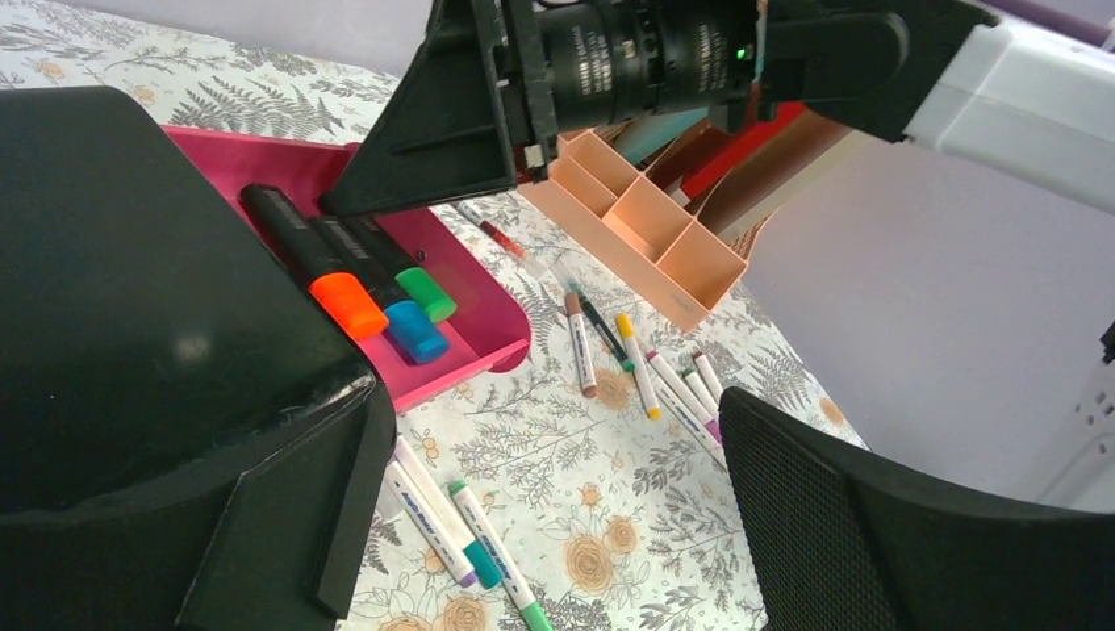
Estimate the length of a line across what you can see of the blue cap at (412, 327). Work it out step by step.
True size ≈ 3.7 cm
Edge pixels: (391, 305), (438, 356)
Size in the image = √((438 − 391)² + (356 − 305)²) = 69 px
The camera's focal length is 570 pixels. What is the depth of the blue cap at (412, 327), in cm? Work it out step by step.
Depth = focal length × true size / size in the image = 570 × 3.7 / 69 = 30.6 cm
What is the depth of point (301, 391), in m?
0.18
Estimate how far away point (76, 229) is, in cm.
17.5
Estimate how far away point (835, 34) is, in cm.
22.4
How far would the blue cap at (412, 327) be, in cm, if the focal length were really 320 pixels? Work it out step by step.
Depth = focal length × true size / size in the image = 320 × 3.7 / 69 = 17.2 cm
